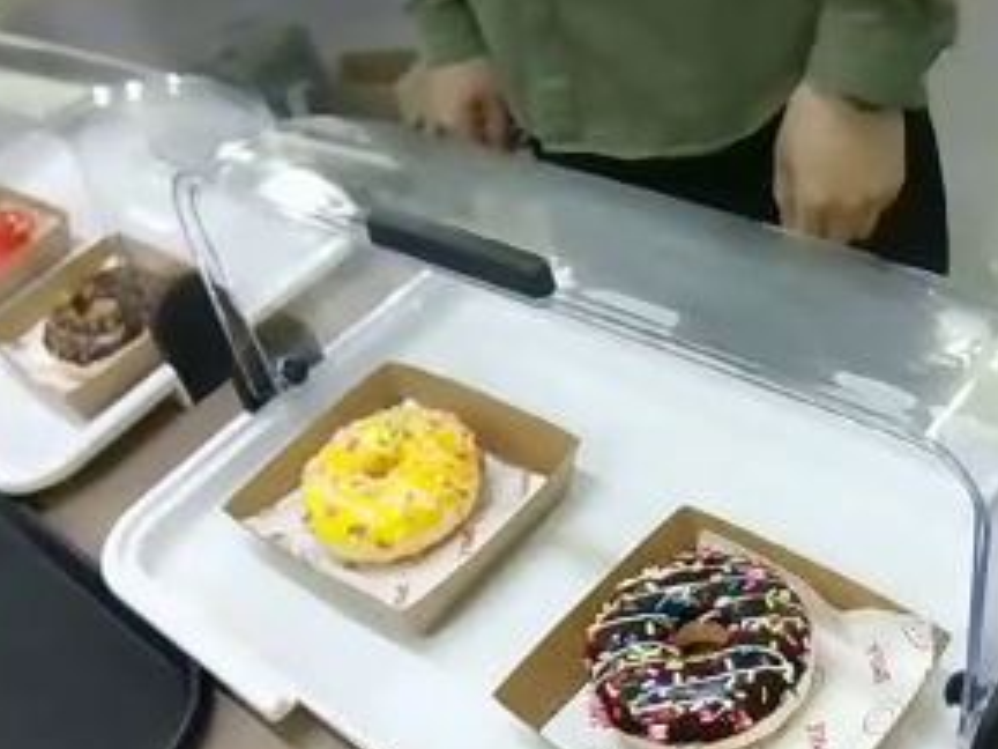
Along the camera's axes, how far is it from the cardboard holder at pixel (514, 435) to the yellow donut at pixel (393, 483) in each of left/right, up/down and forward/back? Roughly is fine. Left by 6 centimetres, then down by 2 centimetres, then back by 3 centimetres.
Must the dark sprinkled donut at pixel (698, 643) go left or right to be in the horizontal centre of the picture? Left.
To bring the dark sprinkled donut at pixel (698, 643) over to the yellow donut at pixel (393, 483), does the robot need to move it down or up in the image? Up.
